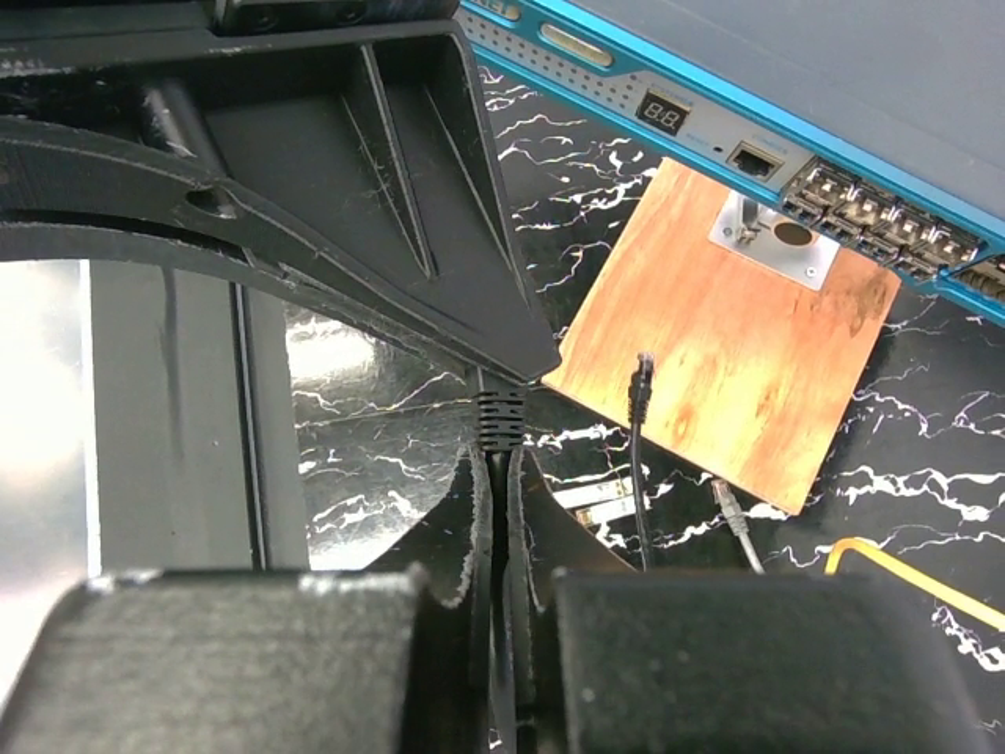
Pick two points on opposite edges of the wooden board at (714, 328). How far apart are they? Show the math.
True size ≈ 21.9 cm
Endpoints: (602, 271), (848, 396)
Size in the image = √((848 - 602)² + (396 - 271)²) = 276 px
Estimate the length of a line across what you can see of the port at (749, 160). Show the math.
True size ≈ 1.6 cm
Endpoints: (733, 152), (774, 172)
Size in the image = √((774 - 733)² + (172 - 152)²) = 46 px
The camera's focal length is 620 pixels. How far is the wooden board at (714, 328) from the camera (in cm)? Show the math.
Depth = focal length · true size / size in the image = 620 · 21.9 / 276 = 49.2 cm
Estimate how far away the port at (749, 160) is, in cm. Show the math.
Depth = focal length · true size / size in the image = 620 · 1.6 / 46 = 21.6 cm
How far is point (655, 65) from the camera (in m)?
0.19
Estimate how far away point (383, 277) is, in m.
0.13
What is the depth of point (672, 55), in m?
0.18
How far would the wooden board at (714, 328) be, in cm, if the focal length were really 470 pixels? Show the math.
Depth = focal length · true size / size in the image = 470 · 21.9 / 276 = 37.3 cm
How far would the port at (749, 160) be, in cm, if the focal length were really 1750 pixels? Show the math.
Depth = focal length · true size / size in the image = 1750 · 1.6 / 46 = 60.9 cm
